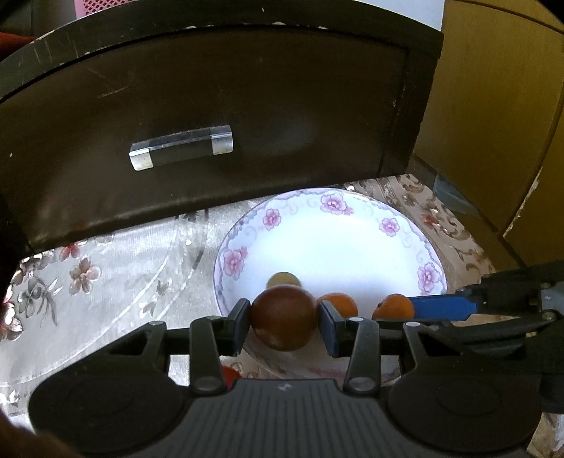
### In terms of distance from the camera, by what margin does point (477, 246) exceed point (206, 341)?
6.7 inches

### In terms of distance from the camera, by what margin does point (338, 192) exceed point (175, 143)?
2.2 inches

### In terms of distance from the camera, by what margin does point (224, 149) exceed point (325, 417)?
6.5 inches

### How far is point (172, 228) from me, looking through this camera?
9.7 inches

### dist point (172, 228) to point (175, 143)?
3.5 inches

